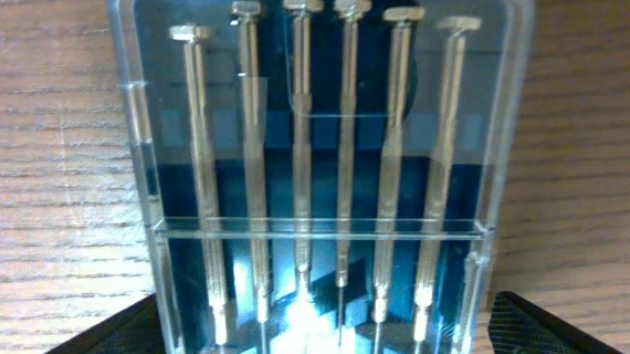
[request] Does the blue drill-bit case seen at <146, 12> fall inside a 180 millimeters radius around the gripper's fingertips? True or false?
[reply] True.
[request] State which side of the image the screwdriver seen at <455, 24> should be moved toward to align with the gripper.
[reply] Left.
